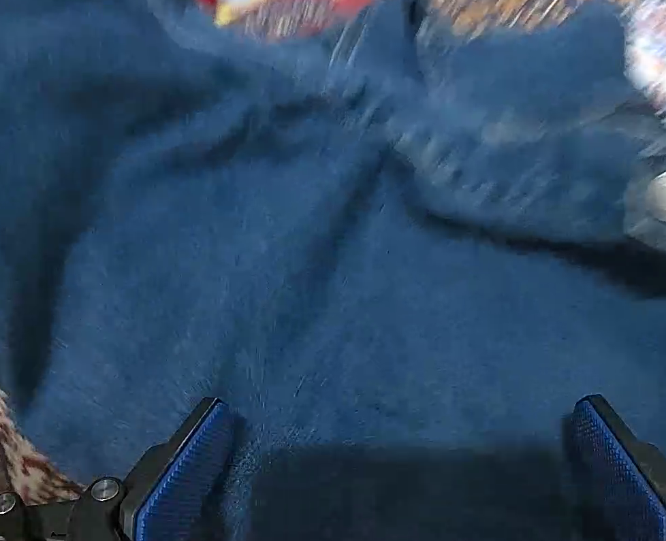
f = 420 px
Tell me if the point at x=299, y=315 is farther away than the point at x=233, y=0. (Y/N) N
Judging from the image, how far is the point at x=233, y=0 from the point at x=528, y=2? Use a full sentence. The Euclidean distance from the point at x=233, y=0 to the point at x=528, y=2 measures 16.5 inches.
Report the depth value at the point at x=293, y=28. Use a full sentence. In this image, the depth of the point at x=293, y=28 is roughly 13.2 inches.
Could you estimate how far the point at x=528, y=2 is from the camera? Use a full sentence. The distance from the camera to the point at x=528, y=2 is 12.2 inches.
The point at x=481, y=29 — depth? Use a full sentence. Judging by eye, the point at x=481, y=29 is 11.7 inches from the camera.
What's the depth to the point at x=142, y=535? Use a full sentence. The camera's distance to the point at x=142, y=535 comes out to 2.5 inches.
